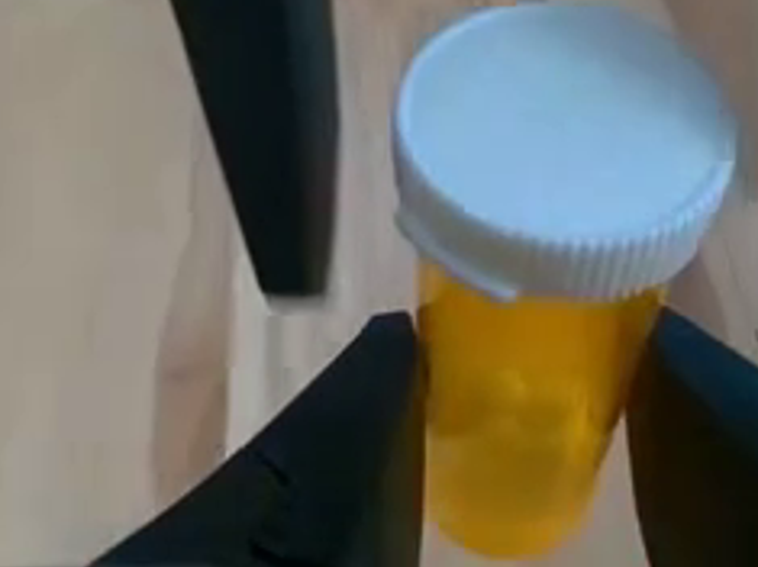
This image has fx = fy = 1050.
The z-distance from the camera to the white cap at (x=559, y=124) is 7.9 cm.
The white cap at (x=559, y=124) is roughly 2.5 cm across.
